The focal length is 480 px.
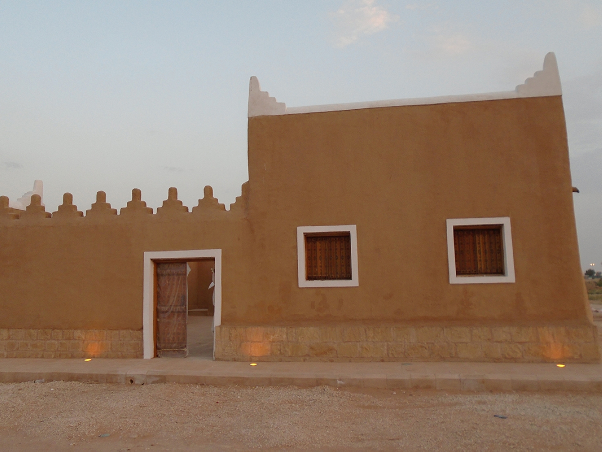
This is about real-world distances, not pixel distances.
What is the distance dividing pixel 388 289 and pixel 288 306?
5.72 ft

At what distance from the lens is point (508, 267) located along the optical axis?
800 centimetres

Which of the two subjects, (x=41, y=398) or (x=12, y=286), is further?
(x=12, y=286)

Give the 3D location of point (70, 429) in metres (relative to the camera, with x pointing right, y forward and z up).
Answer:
(-2.71, 5.48, -2.39)

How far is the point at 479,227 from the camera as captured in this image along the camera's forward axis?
826 centimetres

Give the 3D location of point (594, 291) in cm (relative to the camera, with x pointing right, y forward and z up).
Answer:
(2214, 3705, -493)

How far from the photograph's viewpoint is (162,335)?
8851mm

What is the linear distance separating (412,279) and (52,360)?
21.9ft

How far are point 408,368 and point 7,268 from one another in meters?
7.66

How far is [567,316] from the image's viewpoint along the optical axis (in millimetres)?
7888

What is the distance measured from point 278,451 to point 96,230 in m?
5.92

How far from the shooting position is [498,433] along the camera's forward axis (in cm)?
514

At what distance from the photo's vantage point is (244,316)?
8.42 metres

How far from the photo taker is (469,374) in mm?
6985

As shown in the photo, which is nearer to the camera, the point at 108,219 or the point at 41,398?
the point at 41,398

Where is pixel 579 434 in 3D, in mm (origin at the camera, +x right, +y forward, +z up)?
(2921, 5134, -2182)

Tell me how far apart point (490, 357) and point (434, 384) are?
58.8 inches

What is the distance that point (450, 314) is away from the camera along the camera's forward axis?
8027mm

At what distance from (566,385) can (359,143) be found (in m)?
4.84

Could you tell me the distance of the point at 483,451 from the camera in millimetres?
4694
